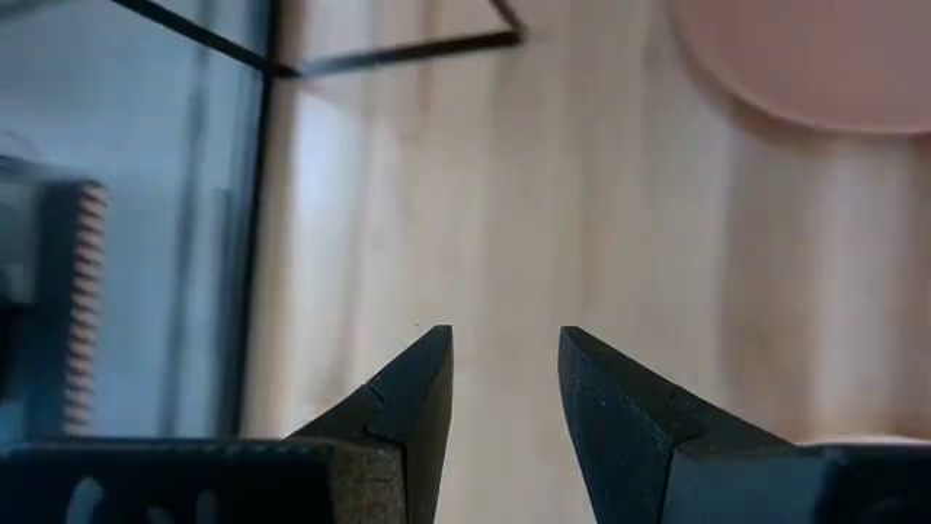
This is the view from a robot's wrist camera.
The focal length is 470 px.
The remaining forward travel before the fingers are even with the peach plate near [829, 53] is 149 millimeters.
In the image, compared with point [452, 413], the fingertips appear higher.
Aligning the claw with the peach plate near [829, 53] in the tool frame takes 163 millimeters right and 75 millimeters up.
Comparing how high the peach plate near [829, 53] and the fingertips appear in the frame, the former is higher.
